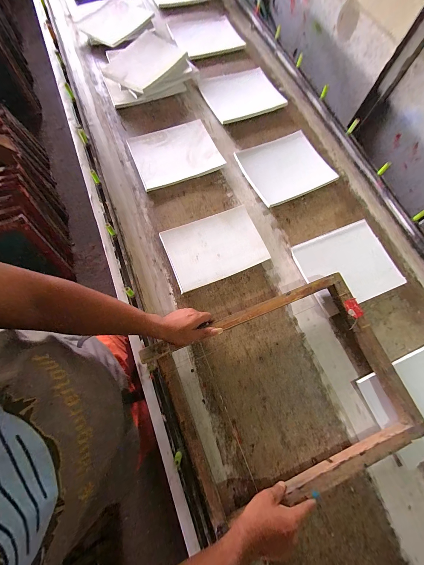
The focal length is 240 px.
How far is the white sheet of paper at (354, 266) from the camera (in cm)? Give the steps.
Opposite edges: (306, 283), (385, 249)
Actual size ≈ 24.6 cm
Size in the image = √((385 − 306)² + (283 − 249)²) = 86 px
Distance from the camera = focal length × actual size ÷ size in the image = 240 × 24.6 ÷ 86 = 68.7 cm
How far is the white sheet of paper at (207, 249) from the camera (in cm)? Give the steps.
Opposite edges: (170, 264), (258, 231)
Actual size ≈ 27.5 cm
Size in the image = √((258 − 170)² + (264 − 231)²) = 94 px
Distance from the camera = focal length × actual size ÷ size in the image = 240 × 27.5 ÷ 94 = 70.2 cm
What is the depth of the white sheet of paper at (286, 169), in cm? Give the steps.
Opposite edges: (249, 182), (318, 153)
Actual size ≈ 25.1 cm
Size in the image = √((318 − 249)² + (182 − 153)²) = 75 px
Distance from the camera = focal length × actual size ÷ size in the image = 240 × 25.1 ÷ 75 = 80.3 cm
